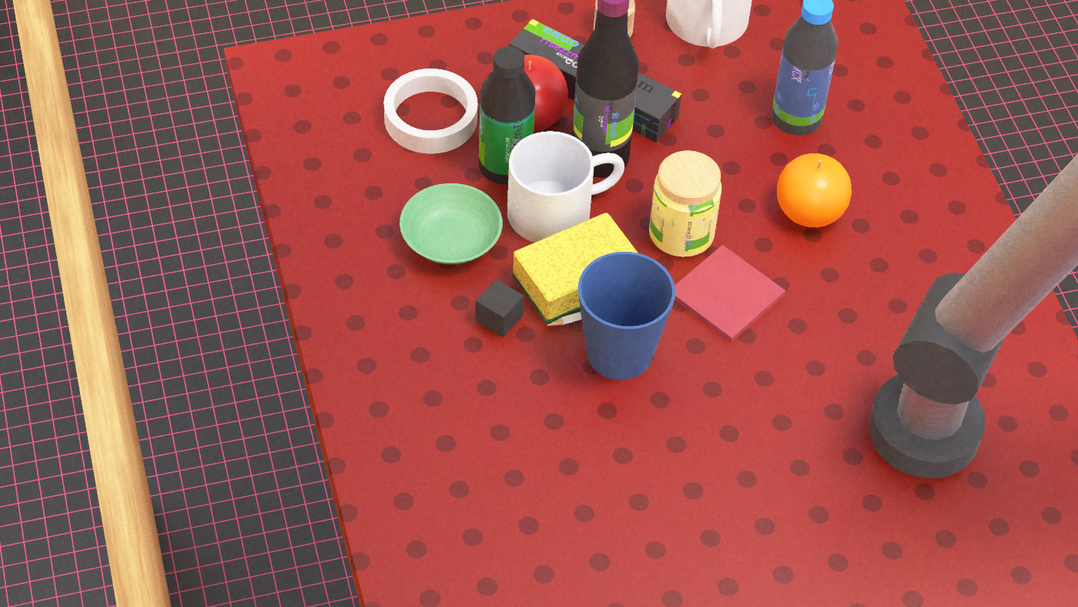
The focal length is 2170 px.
Query: Order the bottle located at [607, 86] and point [1035, 263] by distance to the camera: which is closest? Reply in plain English.
Result: The closer one is point [1035, 263].
Query: Order the block located at [499, 308] and point [433, 8] by distance to the camera: which is closest? Reply in plain English.
Result: The closer one is the block located at [499, 308].
Query: Order point [195, 27] and point [818, 167] by distance to the camera: which is closest? Reply in plain English.
Result: The closer one is point [818, 167].
Query: Order point [472, 206] and point [958, 356] by distance to the camera: which is closest? Reply in plain English.
Result: The closer one is point [958, 356].
Query: Camera distance of the mug located at [708, 20], in cm? Reply in plain English.
Result: Around 228 centimeters.
Query: Depth reading at point [677, 230], in cm? Reply in plain English.
Result: The depth is 210 centimeters.
Query: Estimate, in the real 3D scene, the distance from point [433, 8] to the mug located at [708, 20]. Give it in cm. Reply in plain English.
Result: Roughly 132 centimeters.
Query: how far the block located at [499, 308] from the bottle located at [607, 86]
Give it in cm. Reply in plain English.
Result: Approximately 24 centimeters.
